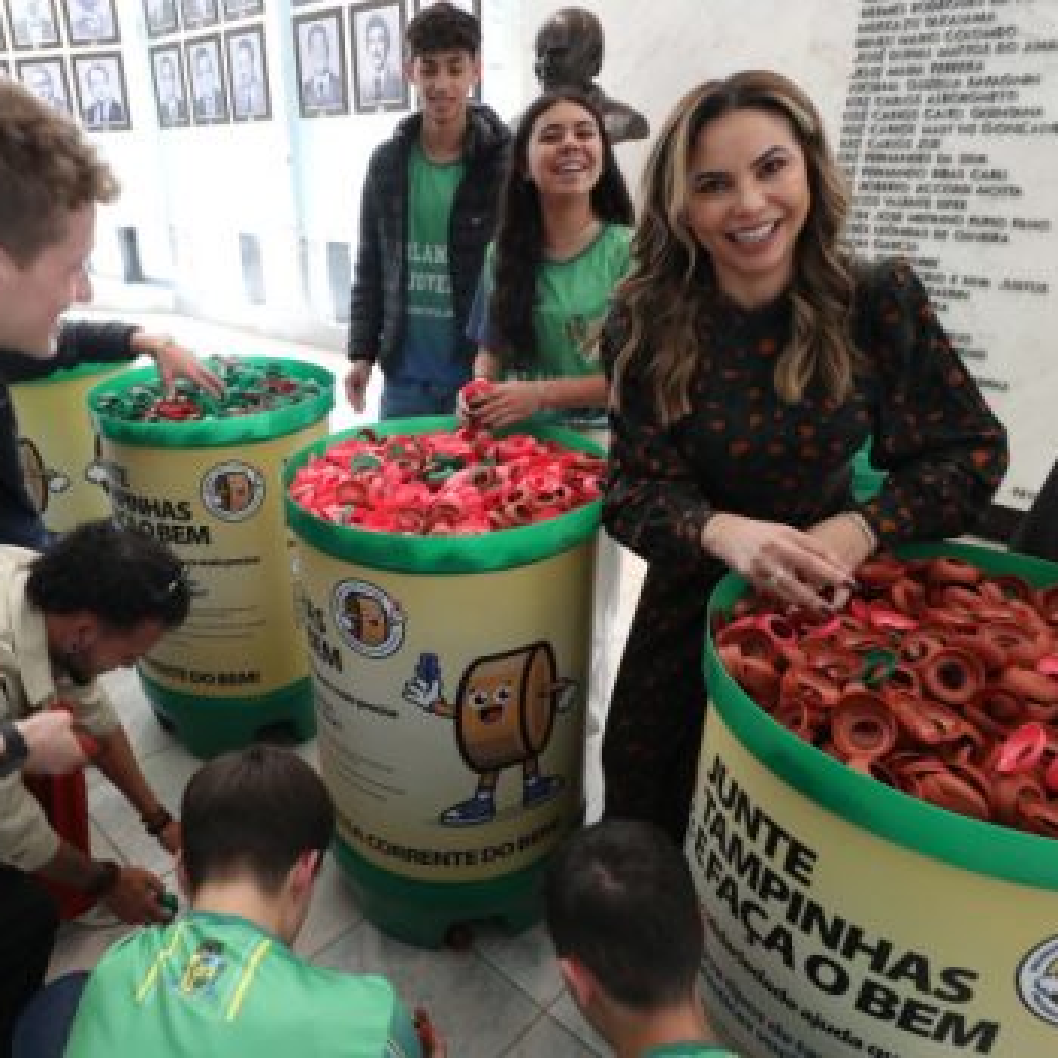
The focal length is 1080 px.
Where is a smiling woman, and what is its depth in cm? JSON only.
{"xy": [763, 409], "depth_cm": 148.1}
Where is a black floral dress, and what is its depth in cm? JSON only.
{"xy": [772, 485], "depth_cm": 152.2}
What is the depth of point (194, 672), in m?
2.338
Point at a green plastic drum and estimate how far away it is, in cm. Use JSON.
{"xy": [448, 702], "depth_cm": 167.2}
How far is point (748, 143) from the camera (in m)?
1.395
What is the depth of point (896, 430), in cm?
149.4
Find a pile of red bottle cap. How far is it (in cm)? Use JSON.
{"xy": [445, 482], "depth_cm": 183.4}
